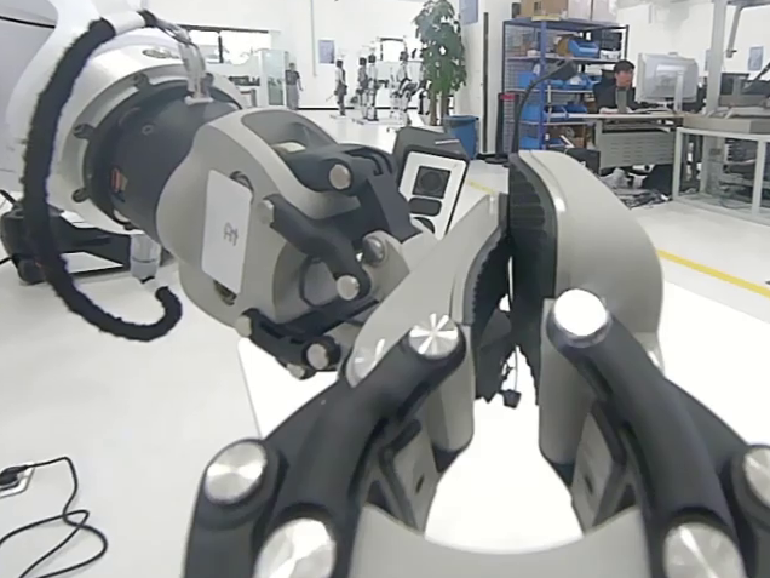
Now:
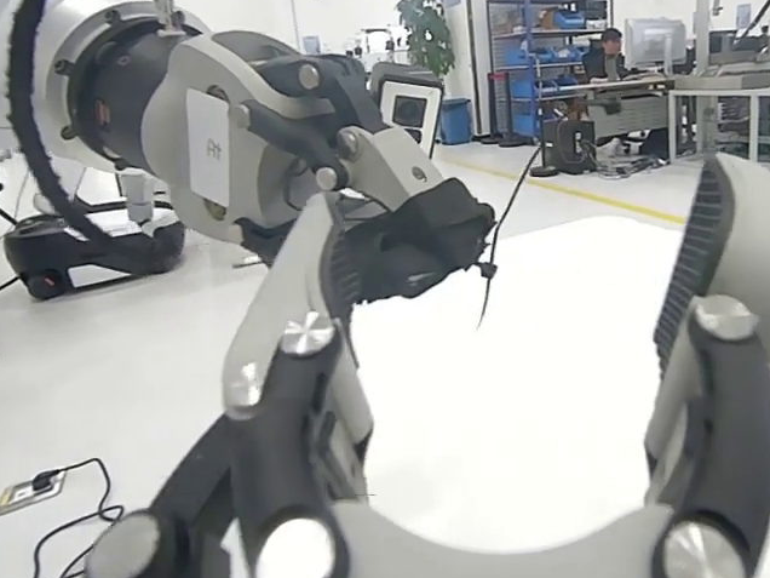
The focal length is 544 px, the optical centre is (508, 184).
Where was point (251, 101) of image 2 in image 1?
[276, 196]
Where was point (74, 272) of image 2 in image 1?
[67, 257]
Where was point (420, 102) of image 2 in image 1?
[443, 173]
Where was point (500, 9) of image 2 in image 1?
[516, 31]
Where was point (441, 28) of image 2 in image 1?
[456, 45]
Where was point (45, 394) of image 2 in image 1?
[21, 384]
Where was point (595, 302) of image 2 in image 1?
hidden
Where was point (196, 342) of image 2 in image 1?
[180, 342]
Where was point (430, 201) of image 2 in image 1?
moved
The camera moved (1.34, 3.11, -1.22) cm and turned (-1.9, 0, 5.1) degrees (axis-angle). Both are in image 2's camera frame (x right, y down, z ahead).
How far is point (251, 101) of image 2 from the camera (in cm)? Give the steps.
Same point in image 1: (276, 196)
Lens distortion: small
With the camera's turn undone = (276, 196) rotated by (1.9, 0, -5.1) degrees = (277, 199)
Parallax in y = 199 - 101 = 98 px
Pixels from centre = 199 - 184 = 15 px
Depth = (focal length × move down - pixels from centre × move ahead) / parallax = (544 × 3.11 - 15 × (-1.22)) / 98 = (1691.84 - (-18.3)) / 98 = 1710.14 / 98 = 17.5 cm
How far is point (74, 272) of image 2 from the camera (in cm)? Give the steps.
Same point in image 1: (67, 257)
Lens distortion: small
With the camera's turn undone = (67, 257) rotated by (1.9, 0, -5.1) degrees = (77, 277)
Parallax in y = 277 - 272 = 5 px, too small to triangulate
Estimated depth ≈ 251.6 cm
